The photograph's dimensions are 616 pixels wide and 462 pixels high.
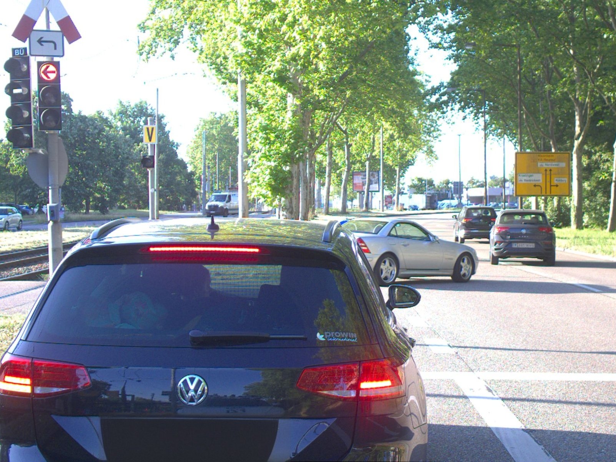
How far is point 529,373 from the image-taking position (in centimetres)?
1213

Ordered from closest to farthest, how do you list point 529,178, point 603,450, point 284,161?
point 603,450 < point 284,161 < point 529,178

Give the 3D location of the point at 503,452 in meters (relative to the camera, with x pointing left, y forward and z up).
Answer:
(-1.22, 8.24, -1.38)

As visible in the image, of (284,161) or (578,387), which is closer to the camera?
(578,387)

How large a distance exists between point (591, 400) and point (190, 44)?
53772 mm

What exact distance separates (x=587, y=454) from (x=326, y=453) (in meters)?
3.91

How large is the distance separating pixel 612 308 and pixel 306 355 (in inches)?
638

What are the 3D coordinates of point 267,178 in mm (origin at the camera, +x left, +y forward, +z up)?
(1255, 40886, 1620)

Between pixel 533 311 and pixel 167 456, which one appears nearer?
pixel 167 456

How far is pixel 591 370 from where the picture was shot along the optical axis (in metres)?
12.4

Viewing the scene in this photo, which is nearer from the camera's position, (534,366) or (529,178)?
(534,366)

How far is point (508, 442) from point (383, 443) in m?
3.94

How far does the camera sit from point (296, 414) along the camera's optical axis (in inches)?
187

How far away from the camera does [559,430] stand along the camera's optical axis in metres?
9.18

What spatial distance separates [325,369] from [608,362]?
878 cm

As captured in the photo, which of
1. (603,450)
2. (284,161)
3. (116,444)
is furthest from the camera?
(284,161)

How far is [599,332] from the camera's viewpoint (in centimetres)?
1614

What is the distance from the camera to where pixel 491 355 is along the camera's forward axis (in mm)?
13410

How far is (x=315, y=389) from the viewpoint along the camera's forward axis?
4786 millimetres

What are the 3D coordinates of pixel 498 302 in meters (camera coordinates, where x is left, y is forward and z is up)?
(-3.07, 21.24, -1.15)

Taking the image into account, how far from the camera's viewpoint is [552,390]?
11.0 metres

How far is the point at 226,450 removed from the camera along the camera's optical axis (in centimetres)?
473

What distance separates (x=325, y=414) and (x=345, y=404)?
0.11 m
